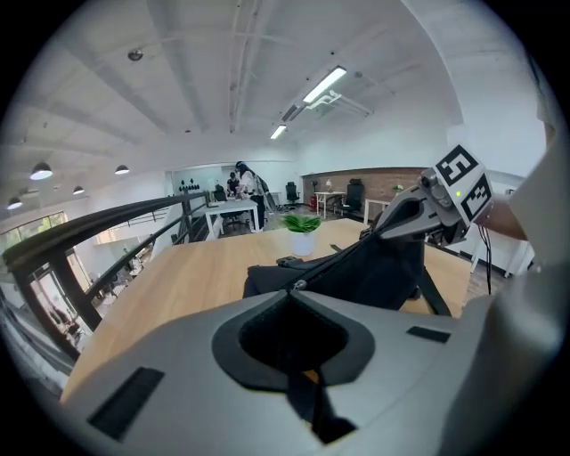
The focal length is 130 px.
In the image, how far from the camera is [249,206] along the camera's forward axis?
1.994 meters

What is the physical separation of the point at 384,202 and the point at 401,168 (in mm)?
1061

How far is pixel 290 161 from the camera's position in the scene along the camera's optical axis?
5.717m

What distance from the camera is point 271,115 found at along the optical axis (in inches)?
145.44

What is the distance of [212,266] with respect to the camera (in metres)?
0.426

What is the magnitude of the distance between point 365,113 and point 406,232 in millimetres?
3869

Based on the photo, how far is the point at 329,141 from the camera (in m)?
3.800

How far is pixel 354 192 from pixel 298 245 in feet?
11.528

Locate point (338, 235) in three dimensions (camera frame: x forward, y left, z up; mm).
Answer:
(652, -270, -47)

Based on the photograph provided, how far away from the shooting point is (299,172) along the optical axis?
19.503 ft

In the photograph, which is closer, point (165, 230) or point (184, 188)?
point (165, 230)

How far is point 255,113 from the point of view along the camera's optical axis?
3523 mm

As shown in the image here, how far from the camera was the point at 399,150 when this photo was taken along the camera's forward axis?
2.077m

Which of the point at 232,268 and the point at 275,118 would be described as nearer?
the point at 232,268

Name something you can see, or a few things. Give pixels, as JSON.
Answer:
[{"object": "bag", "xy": [375, 266]}, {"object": "small metal zip slider", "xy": [299, 285]}]

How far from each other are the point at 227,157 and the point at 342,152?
14.460 feet

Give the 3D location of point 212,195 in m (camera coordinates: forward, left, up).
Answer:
(3.044, 1.808, 0.764)

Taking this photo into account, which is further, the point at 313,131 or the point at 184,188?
the point at 184,188
